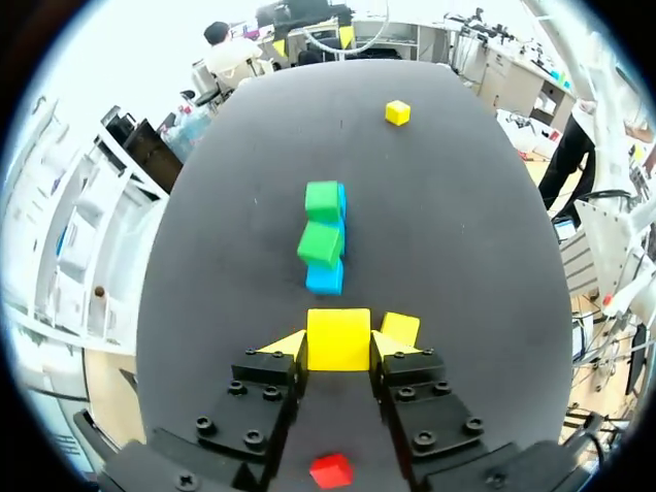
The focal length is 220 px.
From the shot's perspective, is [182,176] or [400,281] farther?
[182,176]

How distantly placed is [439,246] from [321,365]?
7.62 inches

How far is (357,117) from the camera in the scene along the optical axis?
13.46 inches

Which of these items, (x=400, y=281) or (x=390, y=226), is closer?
(x=400, y=281)

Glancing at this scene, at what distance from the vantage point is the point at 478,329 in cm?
17.9

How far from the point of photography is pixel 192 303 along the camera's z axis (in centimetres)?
24.6

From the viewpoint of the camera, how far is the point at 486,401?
0.461ft

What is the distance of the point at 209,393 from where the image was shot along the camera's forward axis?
0.634ft

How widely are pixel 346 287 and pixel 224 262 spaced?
0.16 meters

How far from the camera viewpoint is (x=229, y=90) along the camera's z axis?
1546 millimetres

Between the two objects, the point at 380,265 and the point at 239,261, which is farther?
the point at 239,261

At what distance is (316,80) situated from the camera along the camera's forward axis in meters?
0.44

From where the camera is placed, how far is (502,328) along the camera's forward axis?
17.1 centimetres

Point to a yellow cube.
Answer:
(338, 338)

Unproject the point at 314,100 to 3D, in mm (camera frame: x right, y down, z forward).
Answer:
(-33, -313, 392)

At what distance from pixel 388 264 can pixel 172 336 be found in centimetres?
30.6

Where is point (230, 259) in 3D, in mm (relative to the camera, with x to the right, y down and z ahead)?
(-127, 17, 263)

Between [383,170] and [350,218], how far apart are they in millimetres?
89
